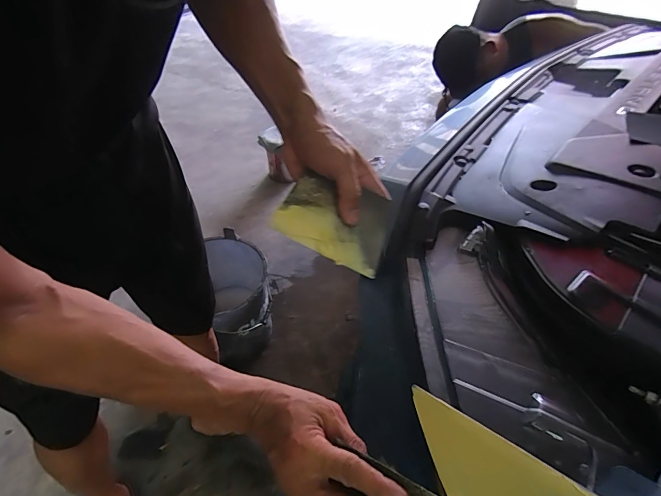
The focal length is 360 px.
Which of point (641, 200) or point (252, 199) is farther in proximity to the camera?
point (252, 199)

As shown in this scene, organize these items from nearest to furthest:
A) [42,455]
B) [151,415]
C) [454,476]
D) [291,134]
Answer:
1. [454,476]
2. [291,134]
3. [42,455]
4. [151,415]

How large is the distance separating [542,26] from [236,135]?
5.466 ft

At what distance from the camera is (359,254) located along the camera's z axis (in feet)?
1.263

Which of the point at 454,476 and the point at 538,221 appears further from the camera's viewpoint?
the point at 538,221

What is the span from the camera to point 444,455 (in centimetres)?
28.6

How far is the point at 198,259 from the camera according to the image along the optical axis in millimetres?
611

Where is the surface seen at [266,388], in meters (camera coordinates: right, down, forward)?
(-0.064, 0.138, 0.345)

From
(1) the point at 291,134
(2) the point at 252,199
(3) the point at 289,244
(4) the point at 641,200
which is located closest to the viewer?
(1) the point at 291,134

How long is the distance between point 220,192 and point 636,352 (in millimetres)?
2055

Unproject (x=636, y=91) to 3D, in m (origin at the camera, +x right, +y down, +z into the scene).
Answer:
(0.568, -0.289, 0.730)

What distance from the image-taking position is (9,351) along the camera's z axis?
25.8 centimetres

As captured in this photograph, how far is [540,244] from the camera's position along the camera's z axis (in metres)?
0.433

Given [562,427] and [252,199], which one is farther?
[252,199]

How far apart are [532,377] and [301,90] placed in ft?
1.191

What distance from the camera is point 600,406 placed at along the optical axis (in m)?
0.304

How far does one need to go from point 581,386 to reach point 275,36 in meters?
0.448

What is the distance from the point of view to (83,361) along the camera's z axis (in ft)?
0.921

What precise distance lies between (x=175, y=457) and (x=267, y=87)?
937mm

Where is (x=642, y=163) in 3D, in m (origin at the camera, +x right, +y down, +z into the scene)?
(0.417, -0.111, 0.519)

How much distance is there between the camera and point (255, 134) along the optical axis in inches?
92.25

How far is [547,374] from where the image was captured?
0.334m

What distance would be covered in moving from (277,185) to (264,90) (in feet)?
4.786
